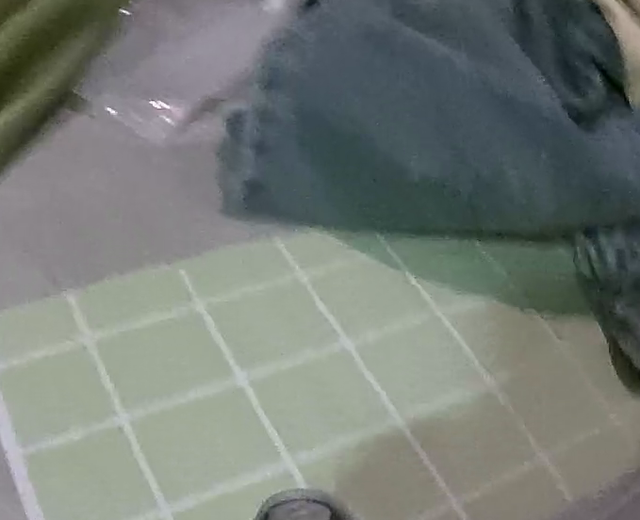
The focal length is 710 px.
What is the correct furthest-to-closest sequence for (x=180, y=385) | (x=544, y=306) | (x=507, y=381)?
(x=544, y=306) > (x=507, y=381) > (x=180, y=385)

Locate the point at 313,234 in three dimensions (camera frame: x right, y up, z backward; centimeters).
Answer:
(-0.3, 1.1, -31.1)

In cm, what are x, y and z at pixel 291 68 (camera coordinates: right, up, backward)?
(-1.2, 8.6, -30.5)

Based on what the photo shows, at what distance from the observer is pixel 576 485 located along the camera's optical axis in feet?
0.814

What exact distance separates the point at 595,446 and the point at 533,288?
3.31 inches

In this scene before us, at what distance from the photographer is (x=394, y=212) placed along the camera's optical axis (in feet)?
0.987

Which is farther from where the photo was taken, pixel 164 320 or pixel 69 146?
pixel 69 146

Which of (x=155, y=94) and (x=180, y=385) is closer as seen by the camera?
(x=180, y=385)

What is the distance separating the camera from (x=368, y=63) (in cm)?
30.6

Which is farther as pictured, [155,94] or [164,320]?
[155,94]

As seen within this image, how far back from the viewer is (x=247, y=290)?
0.919 feet

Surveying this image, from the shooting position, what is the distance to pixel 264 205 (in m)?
0.306

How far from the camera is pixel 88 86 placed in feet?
1.123

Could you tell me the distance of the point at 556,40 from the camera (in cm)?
32.6

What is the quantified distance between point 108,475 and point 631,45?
0.978ft

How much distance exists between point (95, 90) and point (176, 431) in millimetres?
197

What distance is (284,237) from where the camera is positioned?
306 millimetres

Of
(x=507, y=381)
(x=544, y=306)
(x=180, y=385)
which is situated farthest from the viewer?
(x=544, y=306)

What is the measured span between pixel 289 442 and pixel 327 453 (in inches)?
0.54

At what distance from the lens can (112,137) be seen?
333 millimetres

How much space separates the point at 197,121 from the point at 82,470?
0.651ft

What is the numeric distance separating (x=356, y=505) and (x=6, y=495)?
0.116 metres

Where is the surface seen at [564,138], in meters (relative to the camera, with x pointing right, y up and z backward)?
(0.100, 0.053, -0.277)
